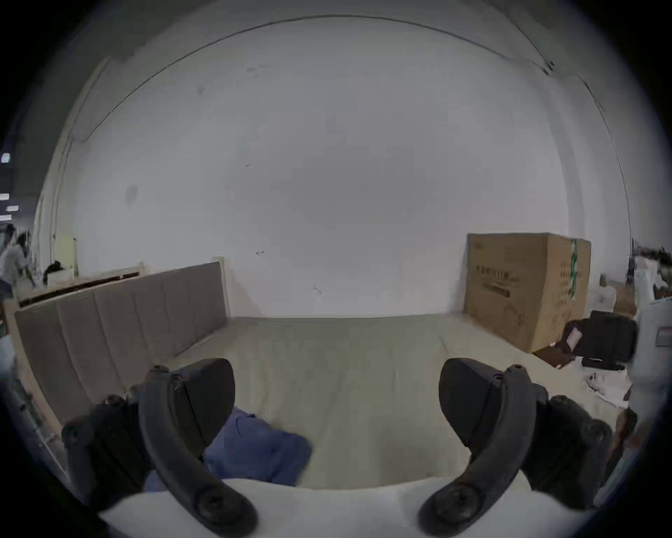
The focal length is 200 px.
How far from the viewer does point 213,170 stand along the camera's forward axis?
102.9 centimetres

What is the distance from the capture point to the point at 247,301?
114.3cm

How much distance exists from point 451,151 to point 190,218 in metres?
1.74

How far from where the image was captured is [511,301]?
2.202ft

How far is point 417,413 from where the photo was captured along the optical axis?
395 millimetres

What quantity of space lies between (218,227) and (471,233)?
1.57 metres

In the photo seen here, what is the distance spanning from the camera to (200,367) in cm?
6.4

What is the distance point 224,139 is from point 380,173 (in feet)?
3.40

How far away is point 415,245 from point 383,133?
0.69m

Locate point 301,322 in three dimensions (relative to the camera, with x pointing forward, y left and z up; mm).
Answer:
(1062, 190, -289)

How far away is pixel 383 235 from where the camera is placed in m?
1.07

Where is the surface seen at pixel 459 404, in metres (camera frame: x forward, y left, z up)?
(0.064, -0.054, -0.059)

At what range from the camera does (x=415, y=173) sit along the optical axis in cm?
100.5

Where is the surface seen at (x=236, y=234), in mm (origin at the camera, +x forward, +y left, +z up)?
(1086, 595, 212)

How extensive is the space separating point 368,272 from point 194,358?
0.95 m

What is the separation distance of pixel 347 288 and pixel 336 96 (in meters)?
1.20

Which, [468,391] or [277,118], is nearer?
[468,391]

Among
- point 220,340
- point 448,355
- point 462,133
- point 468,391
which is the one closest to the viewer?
point 468,391

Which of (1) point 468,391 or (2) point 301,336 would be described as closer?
(1) point 468,391

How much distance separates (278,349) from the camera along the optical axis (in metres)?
0.76

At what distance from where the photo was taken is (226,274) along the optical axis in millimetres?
1122

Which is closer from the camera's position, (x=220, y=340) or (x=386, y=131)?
(x=220, y=340)

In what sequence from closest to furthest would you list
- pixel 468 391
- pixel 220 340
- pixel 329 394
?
pixel 468 391 → pixel 329 394 → pixel 220 340
